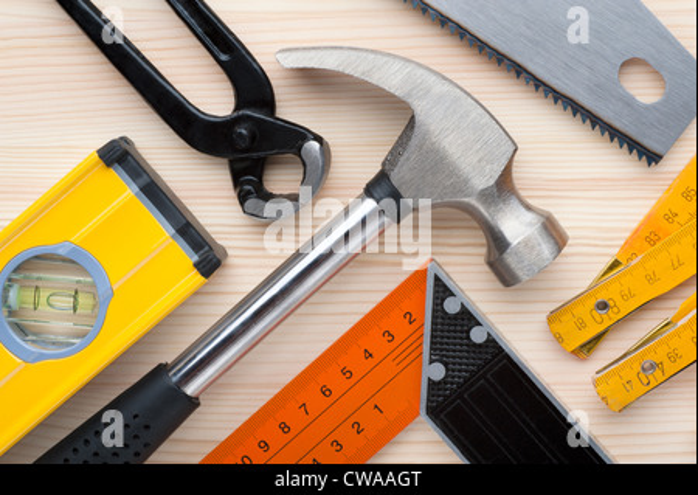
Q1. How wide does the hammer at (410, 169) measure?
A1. about 11.3cm

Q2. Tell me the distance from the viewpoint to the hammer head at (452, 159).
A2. about 40.8cm

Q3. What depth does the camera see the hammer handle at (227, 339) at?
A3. about 42.3cm

